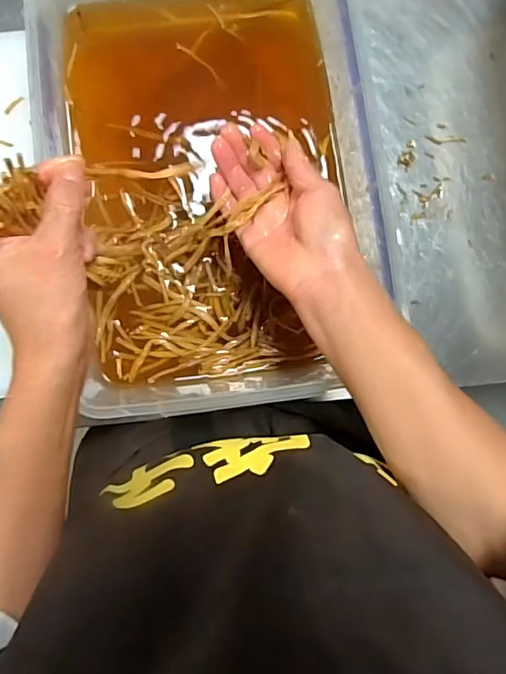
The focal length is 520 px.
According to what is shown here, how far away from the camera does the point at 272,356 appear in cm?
45.1

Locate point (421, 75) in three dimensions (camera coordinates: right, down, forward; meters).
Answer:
(0.173, -0.270, 0.517)

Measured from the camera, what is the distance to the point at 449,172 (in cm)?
51.6

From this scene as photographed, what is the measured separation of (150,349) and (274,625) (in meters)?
0.258

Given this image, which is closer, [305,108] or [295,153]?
[295,153]

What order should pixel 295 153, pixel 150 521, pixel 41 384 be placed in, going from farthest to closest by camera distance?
1. pixel 295 153
2. pixel 150 521
3. pixel 41 384

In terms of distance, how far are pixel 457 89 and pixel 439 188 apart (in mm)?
110

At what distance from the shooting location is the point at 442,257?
524mm

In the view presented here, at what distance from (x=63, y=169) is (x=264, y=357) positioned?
0.779ft

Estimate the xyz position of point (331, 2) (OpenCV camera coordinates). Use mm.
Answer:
(65, -275, 398)

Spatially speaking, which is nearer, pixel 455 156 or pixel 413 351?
pixel 413 351

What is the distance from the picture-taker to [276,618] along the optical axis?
0.226 meters

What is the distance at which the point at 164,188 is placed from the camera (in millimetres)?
436

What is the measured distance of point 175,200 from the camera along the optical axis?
437 mm

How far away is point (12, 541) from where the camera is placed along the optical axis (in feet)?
0.935

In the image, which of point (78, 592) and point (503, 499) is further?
point (503, 499)

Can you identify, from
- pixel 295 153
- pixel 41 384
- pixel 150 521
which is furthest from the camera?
pixel 295 153

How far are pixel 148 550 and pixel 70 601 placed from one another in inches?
1.71

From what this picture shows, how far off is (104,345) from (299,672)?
0.293m

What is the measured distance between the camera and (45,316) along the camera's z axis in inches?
10.61

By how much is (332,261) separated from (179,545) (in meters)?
0.182

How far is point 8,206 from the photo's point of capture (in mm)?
257

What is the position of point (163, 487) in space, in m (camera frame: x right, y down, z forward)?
(-0.056, 0.091, 0.336)
